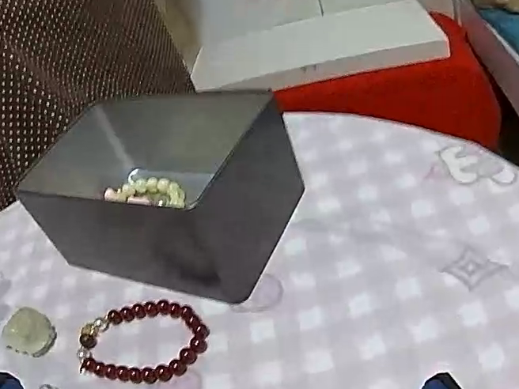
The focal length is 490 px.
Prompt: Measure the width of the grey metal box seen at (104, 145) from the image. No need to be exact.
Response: Around 11 cm.

